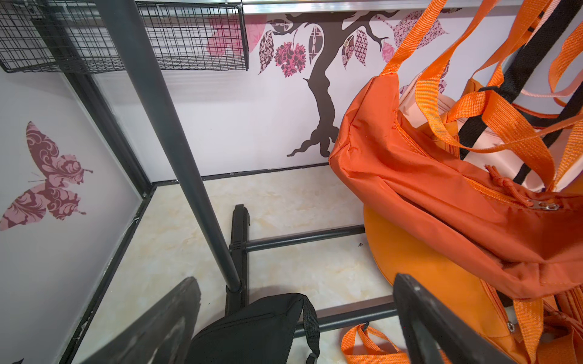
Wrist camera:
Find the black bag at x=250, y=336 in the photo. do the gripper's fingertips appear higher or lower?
Higher.
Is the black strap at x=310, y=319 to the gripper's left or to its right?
Right.
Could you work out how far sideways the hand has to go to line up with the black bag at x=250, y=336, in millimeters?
Left: 64 millimeters.
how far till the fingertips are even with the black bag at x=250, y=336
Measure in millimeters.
Approx. 104 millimeters.
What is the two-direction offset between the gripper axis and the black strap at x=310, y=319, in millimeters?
Right: 27 millimeters, down: 242 millimeters.
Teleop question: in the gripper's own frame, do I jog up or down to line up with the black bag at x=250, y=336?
Down.
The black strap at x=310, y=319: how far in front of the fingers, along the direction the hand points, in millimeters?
Approx. 124 millimeters.
